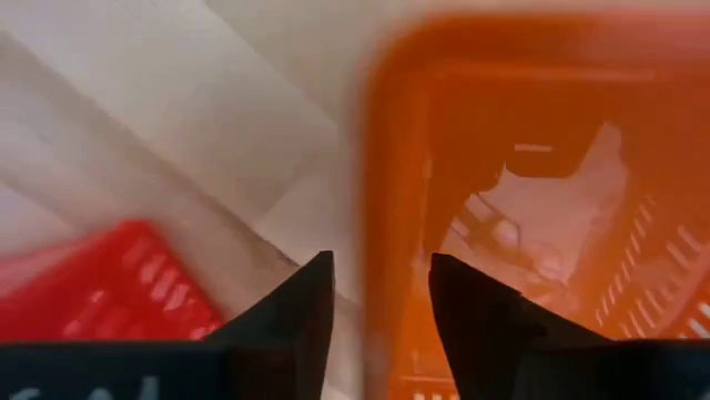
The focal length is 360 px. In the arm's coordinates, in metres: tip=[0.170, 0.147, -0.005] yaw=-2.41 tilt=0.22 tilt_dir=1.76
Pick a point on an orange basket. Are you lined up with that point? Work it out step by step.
Orange basket: pixel (536, 112)
Going straight down, the gripper lands at: (386, 263)
Gap right in the picture ≈ 0.035 m
Gap up in the picture ≈ 0.045 m
Picture right, in the arm's axes = (cos(yaw), sin(yaw)) = (cos(-2.41), sin(-2.41)) = (-0.744, -0.668)
Picture up, in the arm's axes = (-sin(yaw), cos(yaw)) = (0.668, -0.744)
Move = gap right * picture right + gap up * picture up = 0.035 * (-0.744, -0.668) + 0.045 * (0.668, -0.744) = (0.004, -0.057) m
Goal = tip + move = (0.170, 0.147) + (0.004, -0.057) = (0.174, 0.090) m
Length of the move = sqrt(0.004^2 + (-0.057)^2) = 0.057 m
Lined up (within 0.02 m)? 0.057 >= 0.02, so no
